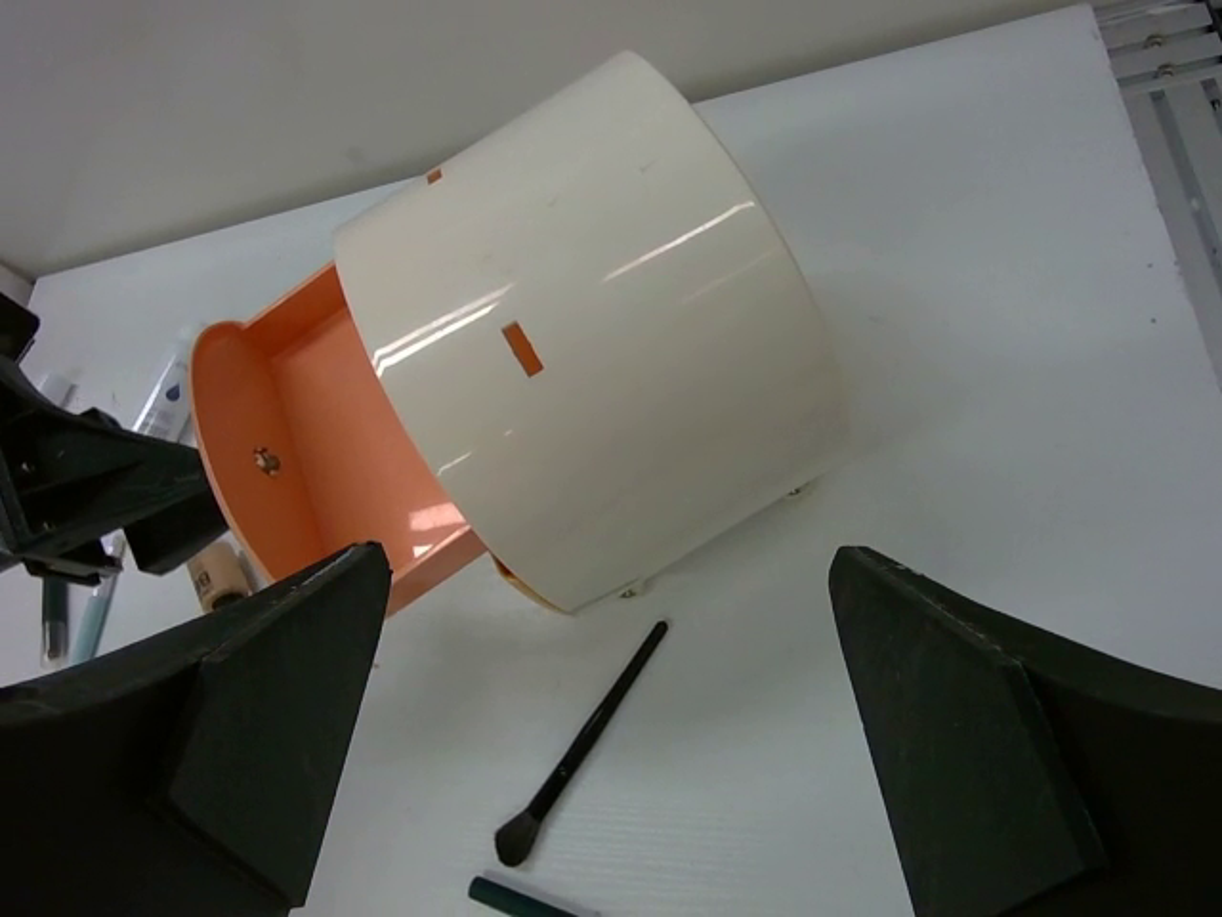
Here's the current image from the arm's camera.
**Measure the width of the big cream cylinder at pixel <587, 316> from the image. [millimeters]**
162 millimeters

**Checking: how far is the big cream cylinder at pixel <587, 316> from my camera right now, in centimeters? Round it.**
29 centimeters

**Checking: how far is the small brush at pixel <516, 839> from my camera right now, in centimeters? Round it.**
45 centimeters

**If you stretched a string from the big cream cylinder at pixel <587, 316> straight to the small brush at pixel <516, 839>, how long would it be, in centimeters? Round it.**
33 centimeters

